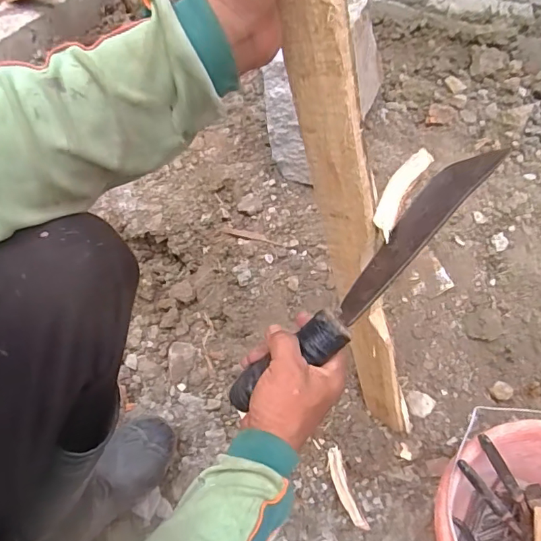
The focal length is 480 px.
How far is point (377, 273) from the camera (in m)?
0.421
